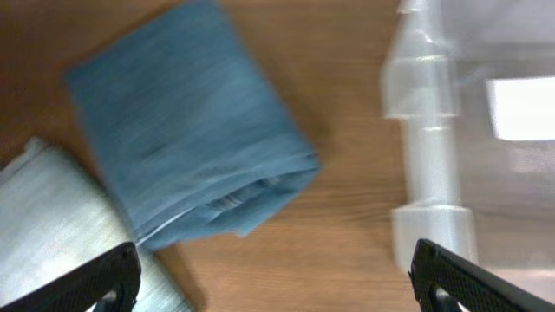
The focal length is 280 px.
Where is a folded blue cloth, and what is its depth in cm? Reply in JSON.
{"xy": [186, 148], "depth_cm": 27.1}
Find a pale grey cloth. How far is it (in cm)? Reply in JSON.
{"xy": [53, 226], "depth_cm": 28.0}
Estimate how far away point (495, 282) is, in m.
0.064
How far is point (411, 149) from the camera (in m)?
0.317
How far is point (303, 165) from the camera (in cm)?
28.1
